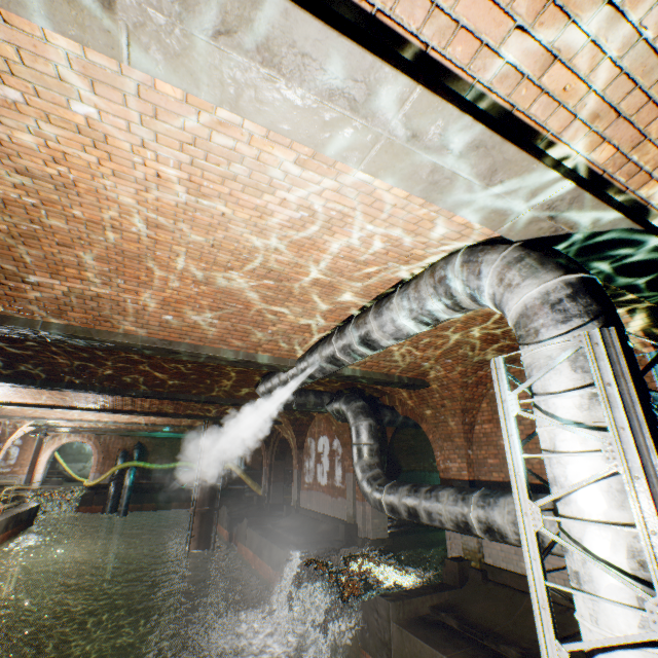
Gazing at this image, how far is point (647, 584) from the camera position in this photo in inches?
62.7

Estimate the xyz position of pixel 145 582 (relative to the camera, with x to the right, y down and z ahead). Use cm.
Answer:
(-1257, 1736, 2253)

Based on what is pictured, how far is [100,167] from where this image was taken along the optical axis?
2537mm

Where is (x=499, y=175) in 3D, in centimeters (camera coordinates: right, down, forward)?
(106, -96, 206)

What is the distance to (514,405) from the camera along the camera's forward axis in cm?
219

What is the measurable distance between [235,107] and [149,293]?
342 cm

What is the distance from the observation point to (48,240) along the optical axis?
3.50 metres

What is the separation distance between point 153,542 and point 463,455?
28.7 metres

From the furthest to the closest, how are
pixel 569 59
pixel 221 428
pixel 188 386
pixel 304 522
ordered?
1. pixel 221 428
2. pixel 304 522
3. pixel 188 386
4. pixel 569 59

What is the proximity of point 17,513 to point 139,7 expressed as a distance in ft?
78.7

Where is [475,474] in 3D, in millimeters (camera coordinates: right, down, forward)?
(3331, 3308, 7480)

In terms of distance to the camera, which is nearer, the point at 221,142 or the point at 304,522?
the point at 221,142

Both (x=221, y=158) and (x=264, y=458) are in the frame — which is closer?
(x=221, y=158)

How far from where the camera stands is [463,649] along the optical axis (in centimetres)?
500

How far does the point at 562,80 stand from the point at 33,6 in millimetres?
2456

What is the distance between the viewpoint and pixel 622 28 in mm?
1575

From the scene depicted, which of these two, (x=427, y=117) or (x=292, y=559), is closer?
(x=427, y=117)

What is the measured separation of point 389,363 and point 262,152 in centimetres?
531

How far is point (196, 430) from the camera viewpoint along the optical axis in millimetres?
22828

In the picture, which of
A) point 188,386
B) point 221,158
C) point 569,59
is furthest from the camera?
point 188,386

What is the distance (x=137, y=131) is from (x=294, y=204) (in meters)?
1.16

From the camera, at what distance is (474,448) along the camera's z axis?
25.0 ft

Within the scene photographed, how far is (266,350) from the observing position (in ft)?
19.5
